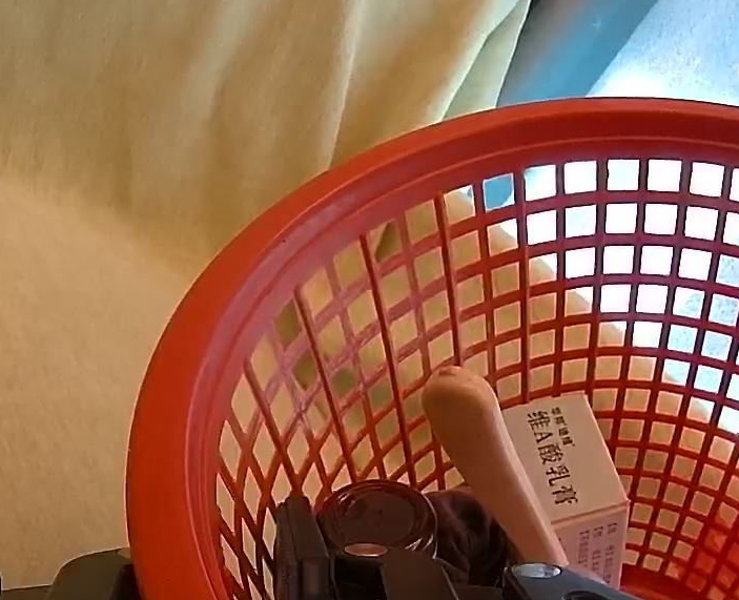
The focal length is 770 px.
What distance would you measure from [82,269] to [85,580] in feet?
1.489

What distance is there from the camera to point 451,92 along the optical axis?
66.2 centimetres

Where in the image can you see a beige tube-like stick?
(490, 461)

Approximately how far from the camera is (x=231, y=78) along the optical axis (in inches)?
22.67

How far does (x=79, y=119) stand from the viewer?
1.747 ft

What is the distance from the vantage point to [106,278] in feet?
1.723

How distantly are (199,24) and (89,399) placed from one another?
11.66 inches

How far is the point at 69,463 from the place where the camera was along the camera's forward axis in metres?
0.333

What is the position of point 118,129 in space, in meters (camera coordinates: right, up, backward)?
(-0.182, 0.129, -0.551)

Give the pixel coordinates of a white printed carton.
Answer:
[580,473]

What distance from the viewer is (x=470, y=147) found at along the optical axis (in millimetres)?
187

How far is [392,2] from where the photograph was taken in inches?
23.85

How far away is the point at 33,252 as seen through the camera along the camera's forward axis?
1.563ft

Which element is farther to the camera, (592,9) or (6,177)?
(592,9)

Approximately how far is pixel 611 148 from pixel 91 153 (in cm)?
44.9

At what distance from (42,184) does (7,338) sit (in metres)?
0.199

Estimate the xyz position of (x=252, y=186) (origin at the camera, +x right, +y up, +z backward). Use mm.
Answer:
(-92, 92, -626)

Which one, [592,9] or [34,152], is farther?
[592,9]
